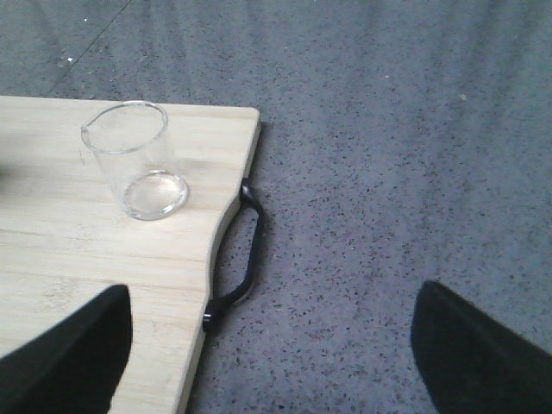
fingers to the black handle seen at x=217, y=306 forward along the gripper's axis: 4 inches
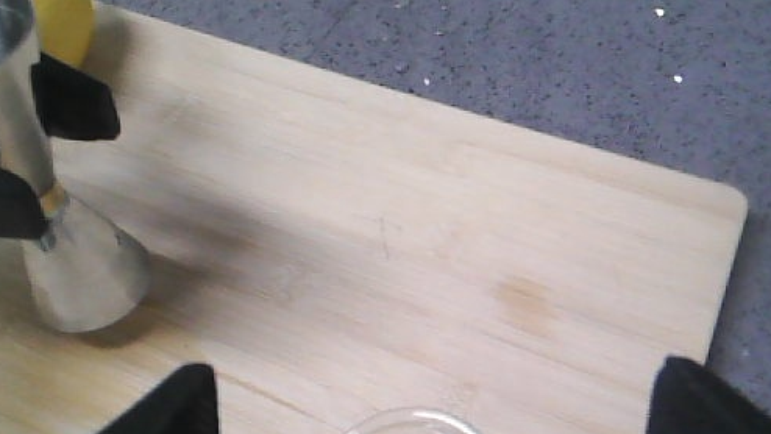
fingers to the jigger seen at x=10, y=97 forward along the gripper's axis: 3 inches
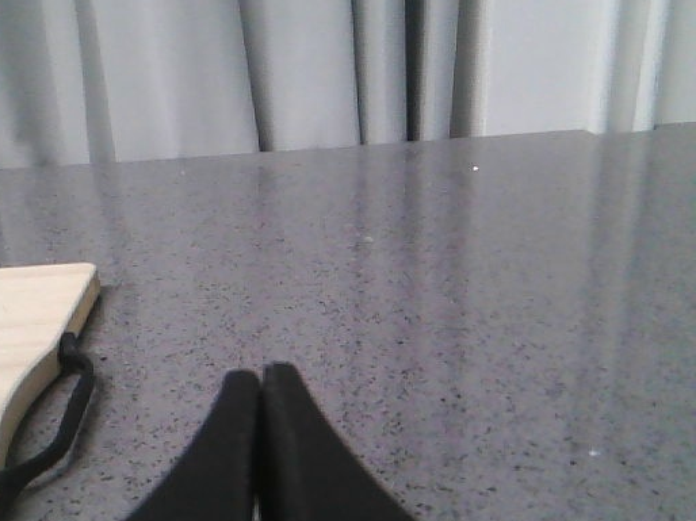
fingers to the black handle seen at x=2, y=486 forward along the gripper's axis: 3 inches
